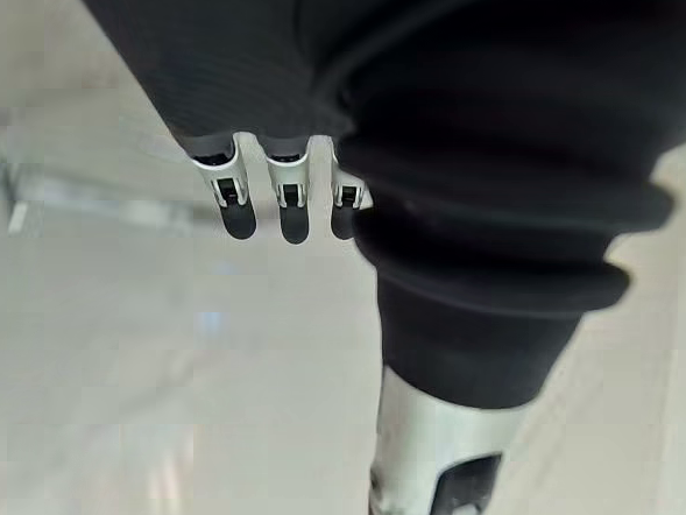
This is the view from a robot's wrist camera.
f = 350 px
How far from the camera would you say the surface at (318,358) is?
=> Around 49.1 cm.
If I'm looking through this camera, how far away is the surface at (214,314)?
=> About 43.2 cm from the camera.
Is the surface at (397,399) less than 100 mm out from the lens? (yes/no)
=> Yes
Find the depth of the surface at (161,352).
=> 40.5 cm, roughly.
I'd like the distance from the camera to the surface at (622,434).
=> About 70.7 cm from the camera.
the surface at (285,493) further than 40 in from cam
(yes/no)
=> No
